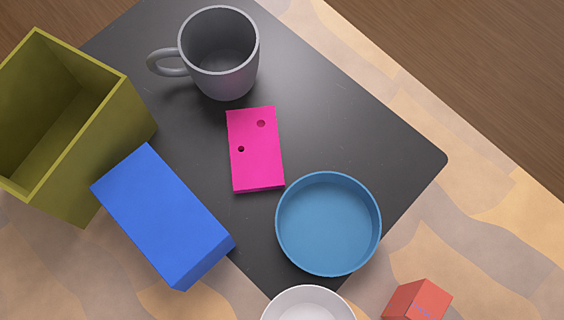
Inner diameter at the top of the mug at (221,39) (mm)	79
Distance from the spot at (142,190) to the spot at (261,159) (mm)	131
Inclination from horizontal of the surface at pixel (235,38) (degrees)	82
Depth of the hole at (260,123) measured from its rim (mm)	6
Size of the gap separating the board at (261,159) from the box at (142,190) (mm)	35
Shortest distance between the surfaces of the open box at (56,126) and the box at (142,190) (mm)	8
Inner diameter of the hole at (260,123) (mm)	10
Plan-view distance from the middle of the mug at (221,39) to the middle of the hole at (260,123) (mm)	82
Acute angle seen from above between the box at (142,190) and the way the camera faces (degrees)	44
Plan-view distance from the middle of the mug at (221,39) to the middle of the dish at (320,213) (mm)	216
